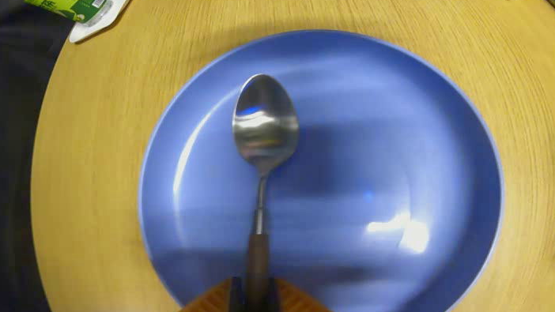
Estimate how far the blue plate at 423,124 lies from point 239,110 in the physical scene.
A) 0.07 meters
B) 0.25 meters
C) 0.17 meters
D) 0.11 meters
D)
The blue plate at 423,124 is how far from the camera?
A) 0.13 meters
B) 0.08 meters
A)
Tell me if point 158,102 is farther away than point 239,110.
A) Yes
B) No
A)
Which sits closer to the camera, point 111,26 or the spoon at 262,148, in this frame?
A) the spoon at 262,148
B) point 111,26
A)
Report the depth value at point 378,203.
A) 0.13 meters
B) 0.24 meters
C) 0.07 meters
D) 0.04 meters
A)
From the camera, how far is point 322,67?
A) 0.10 meters
B) 0.15 meters
B)
